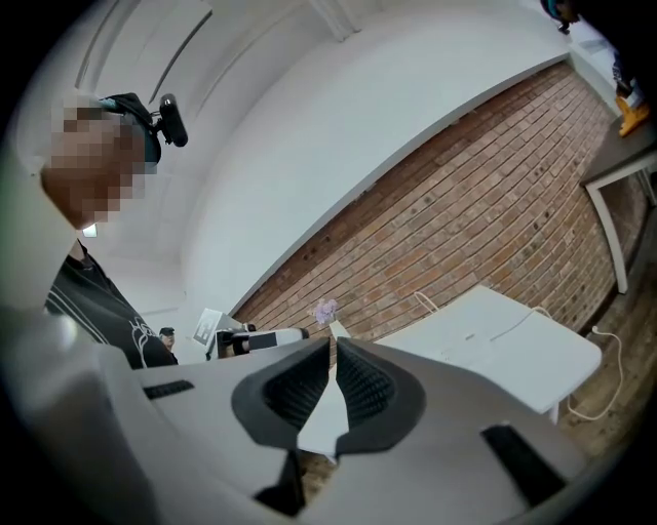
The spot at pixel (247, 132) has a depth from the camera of 45.6 in.
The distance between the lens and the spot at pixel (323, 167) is 29.5 in.
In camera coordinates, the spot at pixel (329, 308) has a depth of 29.3 in.
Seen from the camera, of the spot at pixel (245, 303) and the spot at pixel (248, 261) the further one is the spot at pixel (245, 303).
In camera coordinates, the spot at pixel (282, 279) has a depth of 43.5 in.
